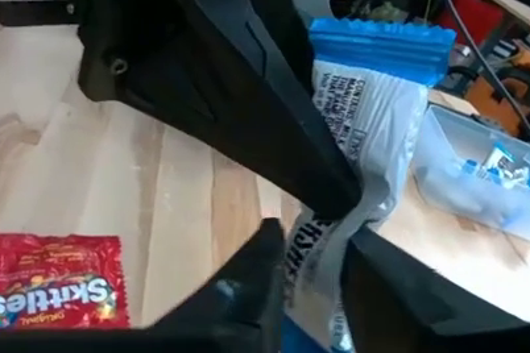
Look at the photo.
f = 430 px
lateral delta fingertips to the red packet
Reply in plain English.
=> Close to 0.139 m left.
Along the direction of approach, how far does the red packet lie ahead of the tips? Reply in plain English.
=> Estimated 0.100 m.
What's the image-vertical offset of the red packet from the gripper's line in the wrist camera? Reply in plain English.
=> About 0.084 m down.
